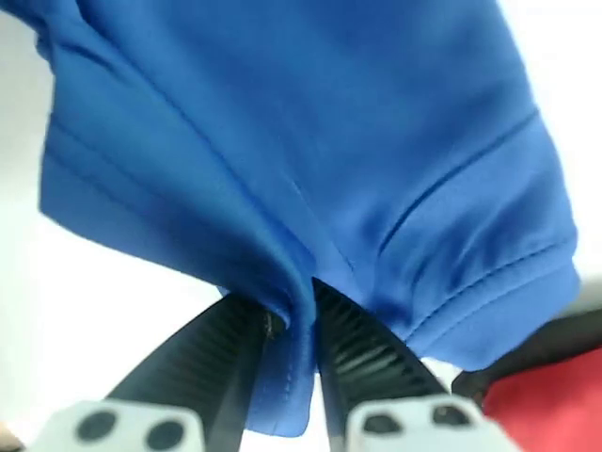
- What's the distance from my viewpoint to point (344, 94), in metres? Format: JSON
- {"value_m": 0.127}
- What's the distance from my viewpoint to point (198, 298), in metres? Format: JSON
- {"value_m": 0.162}
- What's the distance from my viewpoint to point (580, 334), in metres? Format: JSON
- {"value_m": 0.155}
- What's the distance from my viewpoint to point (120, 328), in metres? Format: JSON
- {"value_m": 0.168}
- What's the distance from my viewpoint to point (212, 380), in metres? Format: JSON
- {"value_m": 0.087}
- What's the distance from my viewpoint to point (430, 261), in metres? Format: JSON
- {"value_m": 0.145}
